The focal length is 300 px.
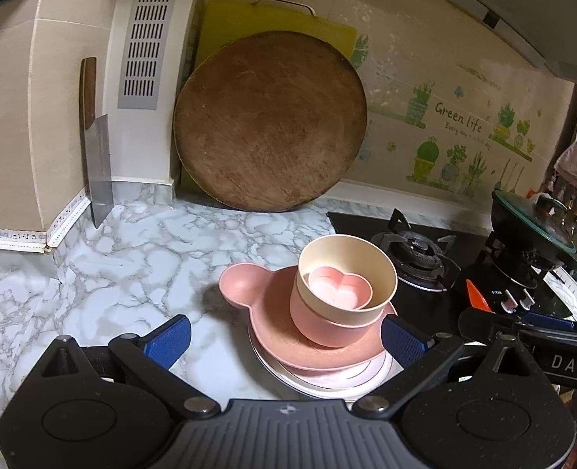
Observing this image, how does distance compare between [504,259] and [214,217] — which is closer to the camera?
[214,217]

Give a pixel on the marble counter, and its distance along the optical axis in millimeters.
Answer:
(124, 267), 405 millimeters

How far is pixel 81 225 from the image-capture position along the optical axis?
0.42 meters

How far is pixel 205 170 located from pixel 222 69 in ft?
0.65

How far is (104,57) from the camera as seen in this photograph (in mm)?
387

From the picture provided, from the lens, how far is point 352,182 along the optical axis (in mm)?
786

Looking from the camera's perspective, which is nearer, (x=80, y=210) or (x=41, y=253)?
(x=41, y=253)

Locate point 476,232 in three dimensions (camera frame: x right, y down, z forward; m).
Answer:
(0.652, -0.012, 0.882)

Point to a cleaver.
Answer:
(98, 173)

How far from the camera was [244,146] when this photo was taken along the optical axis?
0.55 meters

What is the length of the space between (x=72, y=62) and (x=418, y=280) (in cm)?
69.7

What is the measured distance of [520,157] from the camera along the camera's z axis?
2.701ft

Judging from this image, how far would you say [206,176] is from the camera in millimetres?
563

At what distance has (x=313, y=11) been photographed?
0.50 m

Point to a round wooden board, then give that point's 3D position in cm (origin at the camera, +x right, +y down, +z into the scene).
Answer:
(270, 121), at (-3.3, -21.3, 53.0)

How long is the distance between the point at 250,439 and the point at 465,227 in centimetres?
103.7

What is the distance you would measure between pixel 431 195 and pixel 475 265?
0.926ft

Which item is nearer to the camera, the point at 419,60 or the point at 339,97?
the point at 339,97

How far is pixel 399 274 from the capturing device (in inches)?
21.05

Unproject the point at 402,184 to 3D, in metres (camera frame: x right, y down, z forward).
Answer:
(0.333, -0.147, 0.817)
